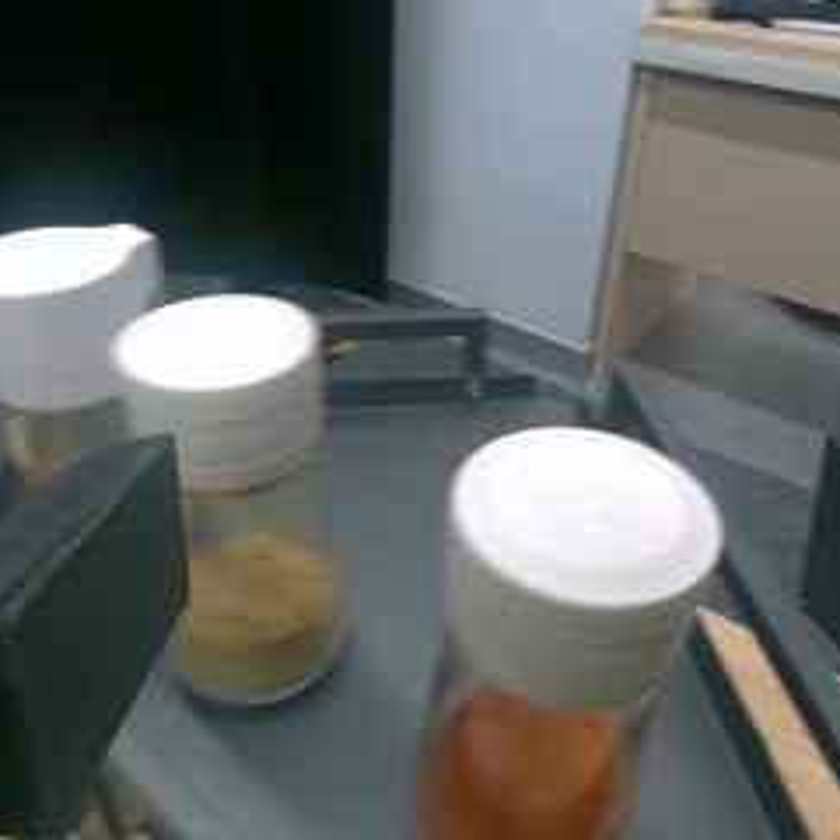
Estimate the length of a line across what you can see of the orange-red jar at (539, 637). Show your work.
True size ≈ 4.7 cm
Opposite edges: (448, 627), (678, 653)
Size in pixels = √((678 - 448)² + (653 - 627)²) = 231 px
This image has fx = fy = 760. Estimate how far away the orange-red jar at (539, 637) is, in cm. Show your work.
Depth = focal length × true size / size in pixels = 760 × 4.7 / 231 = 15.5 cm
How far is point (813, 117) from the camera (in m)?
1.266
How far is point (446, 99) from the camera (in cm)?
169.3
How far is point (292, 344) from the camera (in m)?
0.215
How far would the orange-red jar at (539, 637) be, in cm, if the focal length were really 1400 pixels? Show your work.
Depth = focal length × true size / size in pixels = 1400 × 4.7 / 231 = 28.5 cm
